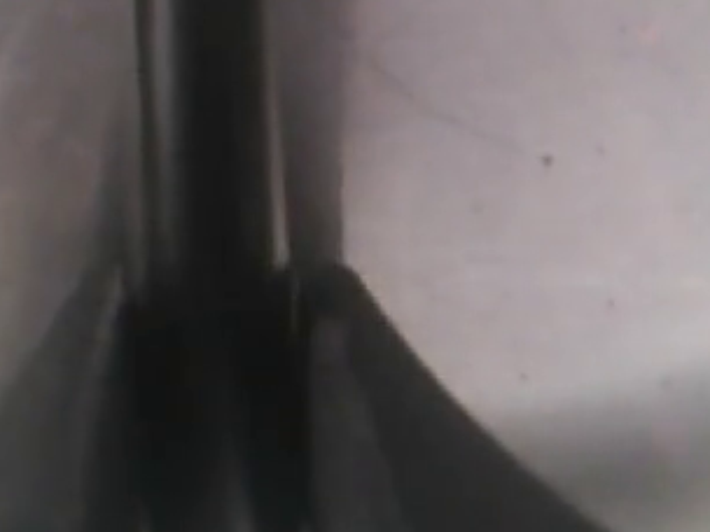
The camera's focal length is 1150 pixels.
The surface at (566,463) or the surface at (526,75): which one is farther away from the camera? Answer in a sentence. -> It's the surface at (566,463).
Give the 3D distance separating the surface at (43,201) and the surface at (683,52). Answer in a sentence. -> They're about 68 mm apart.
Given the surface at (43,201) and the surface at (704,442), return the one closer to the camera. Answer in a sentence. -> The surface at (43,201) is closest.
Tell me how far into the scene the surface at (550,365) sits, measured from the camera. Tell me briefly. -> Estimated at 137 mm.
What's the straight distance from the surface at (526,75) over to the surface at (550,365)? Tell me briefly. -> roughly 34 mm
